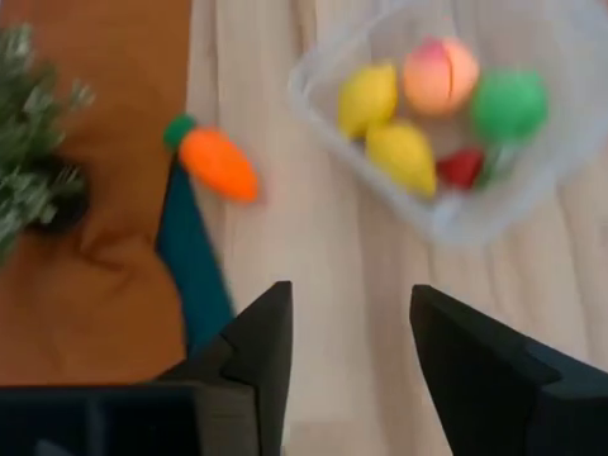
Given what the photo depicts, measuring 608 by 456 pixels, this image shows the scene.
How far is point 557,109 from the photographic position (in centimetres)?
30.5

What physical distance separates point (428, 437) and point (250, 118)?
28.3cm

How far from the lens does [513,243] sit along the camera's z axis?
291 mm

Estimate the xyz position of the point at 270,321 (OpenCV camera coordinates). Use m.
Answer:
(-0.007, 0.018, 0.081)

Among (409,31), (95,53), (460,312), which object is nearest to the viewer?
(460,312)

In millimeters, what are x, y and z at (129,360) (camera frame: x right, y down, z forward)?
(-135, 103, 318)

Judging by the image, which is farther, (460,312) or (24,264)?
(24,264)

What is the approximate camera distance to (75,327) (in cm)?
32.7

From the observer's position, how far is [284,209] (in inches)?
13.06

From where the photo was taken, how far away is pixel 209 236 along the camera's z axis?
33.9cm

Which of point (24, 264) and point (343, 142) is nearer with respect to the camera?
point (343, 142)

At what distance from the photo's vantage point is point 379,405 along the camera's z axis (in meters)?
0.29

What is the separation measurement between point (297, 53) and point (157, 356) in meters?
0.28

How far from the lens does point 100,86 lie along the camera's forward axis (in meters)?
0.39

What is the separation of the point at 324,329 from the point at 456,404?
8.96 inches

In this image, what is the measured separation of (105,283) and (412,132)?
0.874 feet

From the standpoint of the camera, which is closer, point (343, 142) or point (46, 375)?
point (343, 142)

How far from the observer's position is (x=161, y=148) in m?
0.36

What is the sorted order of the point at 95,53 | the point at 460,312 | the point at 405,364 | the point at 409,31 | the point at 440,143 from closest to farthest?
the point at 460,312 → the point at 405,364 → the point at 440,143 → the point at 409,31 → the point at 95,53

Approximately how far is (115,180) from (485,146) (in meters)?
0.31

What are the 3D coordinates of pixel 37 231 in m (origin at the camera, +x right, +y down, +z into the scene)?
(-0.227, 0.003, 0.349)

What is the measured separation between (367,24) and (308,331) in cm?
26.1

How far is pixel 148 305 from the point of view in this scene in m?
0.33
